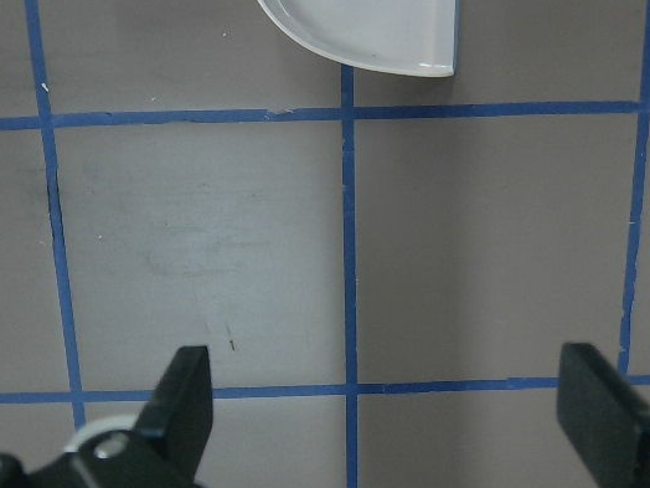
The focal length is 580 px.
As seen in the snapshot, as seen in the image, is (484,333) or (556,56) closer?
(556,56)

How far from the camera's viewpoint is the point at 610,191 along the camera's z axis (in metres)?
0.472

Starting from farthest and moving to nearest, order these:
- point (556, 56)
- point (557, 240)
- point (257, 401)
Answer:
point (257, 401)
point (557, 240)
point (556, 56)

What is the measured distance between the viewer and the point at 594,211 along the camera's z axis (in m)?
0.476

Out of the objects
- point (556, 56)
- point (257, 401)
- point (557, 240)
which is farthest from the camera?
point (257, 401)

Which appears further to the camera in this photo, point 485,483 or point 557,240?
point 485,483

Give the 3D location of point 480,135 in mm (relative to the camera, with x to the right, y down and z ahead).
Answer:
(126, -87, 463)

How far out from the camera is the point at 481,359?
50.6cm

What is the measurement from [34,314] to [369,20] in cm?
36.8

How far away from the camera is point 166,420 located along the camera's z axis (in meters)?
0.111

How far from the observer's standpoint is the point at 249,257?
48.8 cm

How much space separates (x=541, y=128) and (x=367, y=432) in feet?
0.986

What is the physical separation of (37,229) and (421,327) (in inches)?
12.99

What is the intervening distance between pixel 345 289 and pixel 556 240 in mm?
182

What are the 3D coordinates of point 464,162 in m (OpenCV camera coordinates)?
(0.114, -0.067, 0.468)

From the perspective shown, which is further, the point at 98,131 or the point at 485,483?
the point at 485,483

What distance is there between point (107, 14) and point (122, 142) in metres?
0.098

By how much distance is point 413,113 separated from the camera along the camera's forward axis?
460 mm

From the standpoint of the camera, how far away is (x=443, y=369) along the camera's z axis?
50.8cm

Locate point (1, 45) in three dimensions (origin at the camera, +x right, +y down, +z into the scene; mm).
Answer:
(-251, -154, 452)

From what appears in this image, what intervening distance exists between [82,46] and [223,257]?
0.651 ft

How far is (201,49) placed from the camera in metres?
0.451

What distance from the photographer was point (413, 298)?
49.4cm
